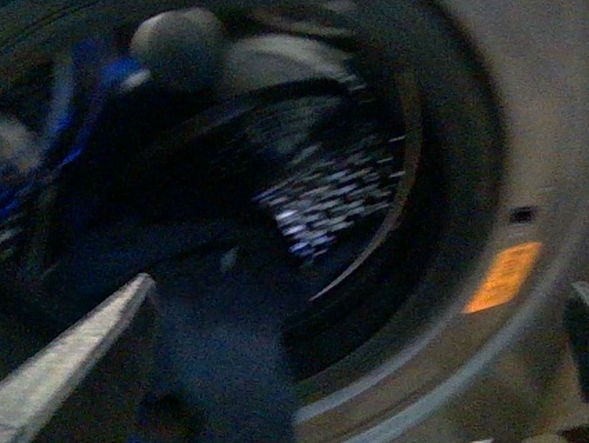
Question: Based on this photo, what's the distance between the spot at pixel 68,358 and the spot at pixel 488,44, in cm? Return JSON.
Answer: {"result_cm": 29.3}

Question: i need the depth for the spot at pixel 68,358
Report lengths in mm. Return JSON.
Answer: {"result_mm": 76}

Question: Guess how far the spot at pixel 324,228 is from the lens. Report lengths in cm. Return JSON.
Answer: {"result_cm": 58.7}

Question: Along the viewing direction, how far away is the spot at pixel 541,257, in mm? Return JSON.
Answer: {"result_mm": 427}

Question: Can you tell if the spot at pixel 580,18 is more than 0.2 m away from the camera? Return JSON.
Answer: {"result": true}

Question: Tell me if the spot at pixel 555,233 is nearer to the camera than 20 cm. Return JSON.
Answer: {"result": false}

